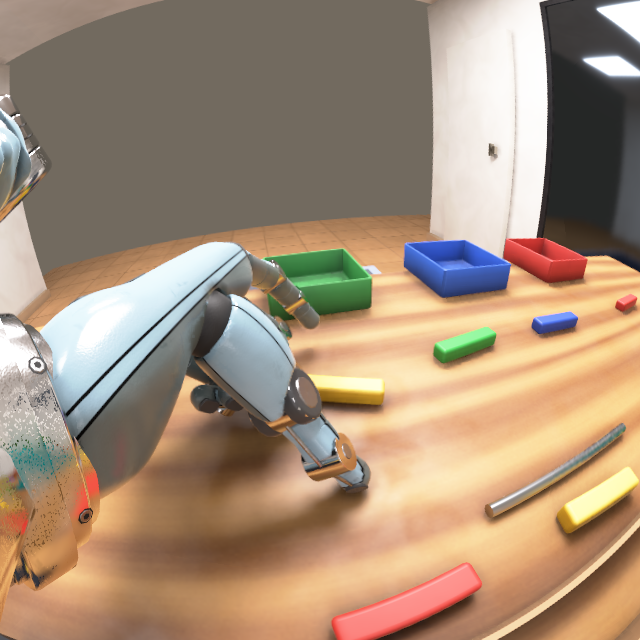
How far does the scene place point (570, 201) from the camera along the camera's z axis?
4.683ft

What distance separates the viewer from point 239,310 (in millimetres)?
107

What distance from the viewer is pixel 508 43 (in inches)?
54.48

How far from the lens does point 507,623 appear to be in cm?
6.4

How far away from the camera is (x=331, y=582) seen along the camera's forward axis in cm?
10.5

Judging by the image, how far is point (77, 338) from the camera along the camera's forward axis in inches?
2.07

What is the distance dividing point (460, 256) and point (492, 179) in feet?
7.408

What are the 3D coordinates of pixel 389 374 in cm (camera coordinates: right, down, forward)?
(5.1, 4.0, 22.6)

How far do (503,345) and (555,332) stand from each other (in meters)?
0.074

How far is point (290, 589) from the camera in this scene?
4.02 inches

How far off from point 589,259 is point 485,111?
7.351 feet

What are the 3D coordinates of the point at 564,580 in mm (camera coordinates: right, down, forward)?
(113, 121, 81)

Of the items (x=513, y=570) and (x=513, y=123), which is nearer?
(x=513, y=570)

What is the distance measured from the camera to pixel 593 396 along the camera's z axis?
0.585ft

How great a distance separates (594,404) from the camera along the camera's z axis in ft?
0.562

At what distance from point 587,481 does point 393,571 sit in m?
0.126

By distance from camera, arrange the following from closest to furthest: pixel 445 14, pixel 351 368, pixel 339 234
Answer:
pixel 351 368 → pixel 445 14 → pixel 339 234

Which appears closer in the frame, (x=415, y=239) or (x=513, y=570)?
(x=513, y=570)

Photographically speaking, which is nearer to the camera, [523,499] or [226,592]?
[226,592]

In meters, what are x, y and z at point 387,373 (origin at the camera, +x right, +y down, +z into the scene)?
(0.049, 0.039, 0.228)

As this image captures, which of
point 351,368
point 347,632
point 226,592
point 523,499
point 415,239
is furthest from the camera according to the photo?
point 415,239

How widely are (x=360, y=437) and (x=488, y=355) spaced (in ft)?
0.441

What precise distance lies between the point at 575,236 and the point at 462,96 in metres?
1.584
